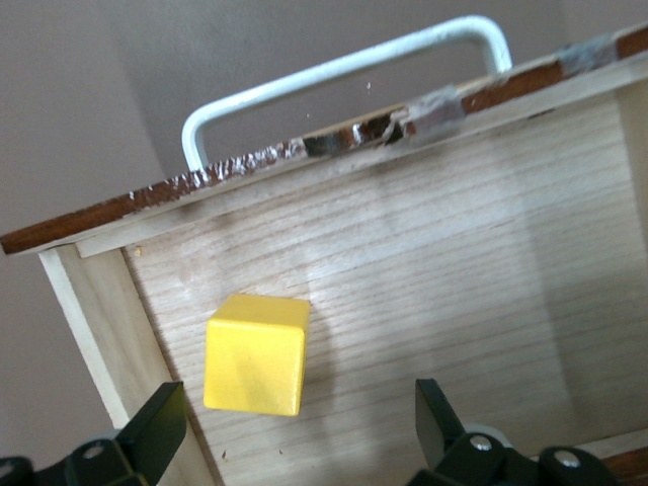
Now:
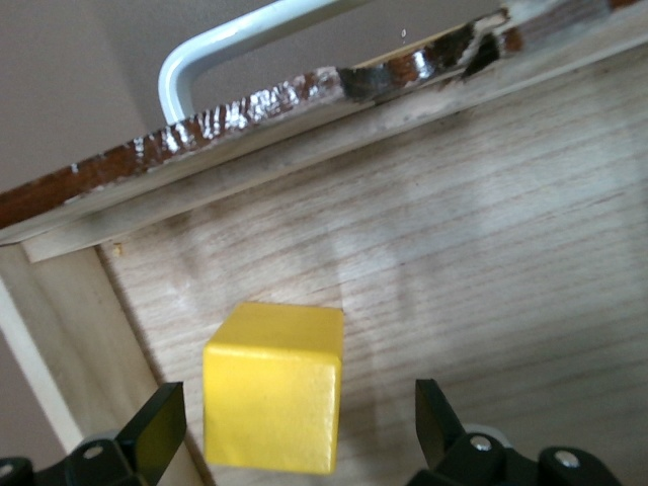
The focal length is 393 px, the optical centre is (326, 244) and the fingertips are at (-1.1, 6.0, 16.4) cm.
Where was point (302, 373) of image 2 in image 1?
[277, 341]
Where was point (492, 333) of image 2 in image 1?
[421, 322]
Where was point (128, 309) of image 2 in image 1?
[143, 297]
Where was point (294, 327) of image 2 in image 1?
[272, 311]
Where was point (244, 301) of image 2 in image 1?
[235, 293]
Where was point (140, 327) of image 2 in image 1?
[152, 312]
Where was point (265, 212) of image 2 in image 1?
[253, 226]
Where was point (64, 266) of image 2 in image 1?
[102, 262]
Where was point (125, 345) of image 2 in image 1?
[141, 325]
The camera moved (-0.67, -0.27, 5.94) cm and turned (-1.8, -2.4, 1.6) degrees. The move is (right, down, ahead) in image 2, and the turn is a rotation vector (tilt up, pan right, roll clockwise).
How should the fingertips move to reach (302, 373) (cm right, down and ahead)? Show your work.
Same point in image 1: (277, 341)
Lens distortion: small
Without the rotation = (277, 341) rotated by (1.8, 2.4, -1.6) degrees = (296, 329)
Disparity in y = 329 - 373 = -44 px
Pixels from centre = 329 - 244 = 85 px
Depth = (focal length * move down - pixels from centre * move ahead) / disparity = (393 * (-0.27) - 85 * 5.94) / (-44) = (-106.11 - 504.9) / (-44) = -611.01 / (-44) = 13.9 cm
Right of the camera = (x - centre x) * depth / focal length = (302 - 326) * 13.9 / 393 = -0.8 cm
Down from the camera = (y - centre y) * depth / focal length = (373 - 244) * 13.9 / 393 = 4.6 cm
Offset = (right, down, depth) - fingertips = (-0.8, 4.6, 13.9) - (-1.1, 6.0, 16.4) = (0.3, -1.4, -2.5) cm
Would closing now pinch that exact spot? maybe
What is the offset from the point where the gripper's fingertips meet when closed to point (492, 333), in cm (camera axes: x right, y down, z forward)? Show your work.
Same point in image 1: (421, 322)
Lens distortion: small
Without the rotation = (421, 322) rotated by (1.8, 2.4, -1.6) degrees = (440, 307)
Disparity in x = 440 - 492 = -52 px
Pixels from centre = 440 - 326 = 114 px
Depth = (focal length * move right - pixels from centre * move ahead) / disparity = (393 * (-0.67) - 114 * 5.94) / (-52) = (-263.31 - 677.16) / (-52) = -940.47 / (-52) = 18.1 cm
Right of the camera = (x - centre x) * depth / focal length = (492 - 326) * 18.1 / 393 = 7.6 cm
Down from the camera = (y - centre y) * depth / focal length = (333 - 244) * 18.1 / 393 = 4.1 cm
Offset = (right, down, depth) - fingertips = (7.6, 4.1, 18.1) - (-1.1, 6.0, 16.4) = (8.7, -1.9, 1.7) cm
Would closing now pinch that exact spot? no
